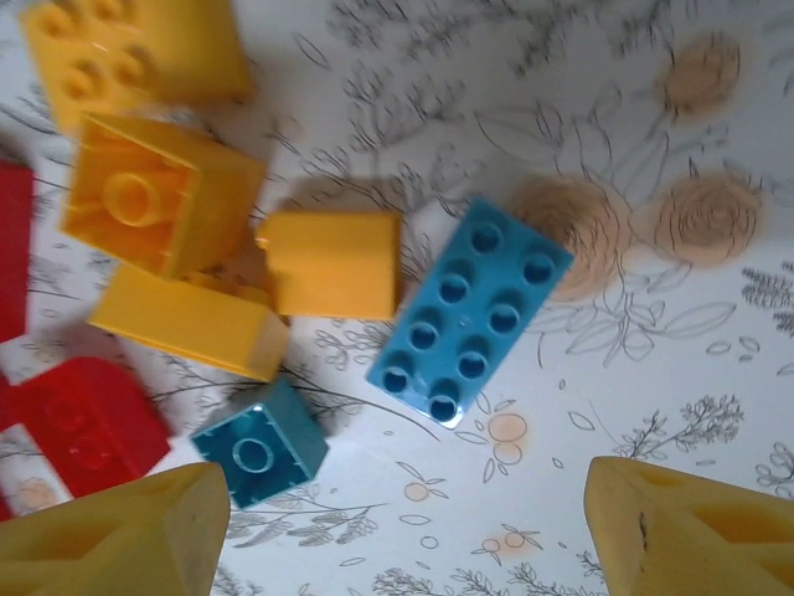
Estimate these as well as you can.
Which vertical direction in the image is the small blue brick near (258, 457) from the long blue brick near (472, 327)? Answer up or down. Down
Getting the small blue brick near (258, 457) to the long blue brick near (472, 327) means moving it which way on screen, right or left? Right
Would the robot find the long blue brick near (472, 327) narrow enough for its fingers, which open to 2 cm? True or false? False
